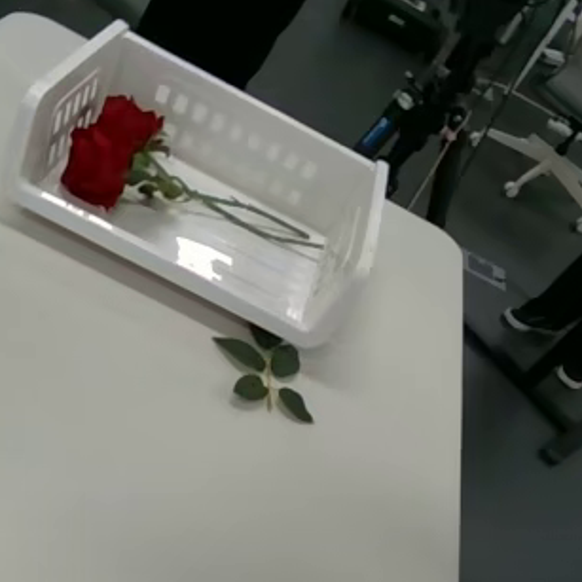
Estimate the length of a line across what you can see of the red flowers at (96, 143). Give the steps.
Actual span ~ 6.6 cm
Endpoints: (75, 131), (132, 165)
Apparent span = sqrt((132 - 75)**2 + (165 - 131)**2) = 66 px
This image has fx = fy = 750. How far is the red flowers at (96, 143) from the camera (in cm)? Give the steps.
Distance from the camera = focal length * actual span / apparent span = 750 * 6.6 / 66 = 75.0 cm
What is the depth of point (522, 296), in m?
2.75
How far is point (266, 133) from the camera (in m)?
0.89
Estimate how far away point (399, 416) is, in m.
0.79
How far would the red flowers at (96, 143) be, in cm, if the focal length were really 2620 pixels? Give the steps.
Distance from the camera = focal length * actual span / apparent span = 2620 * 6.6 / 66 = 262.0 cm
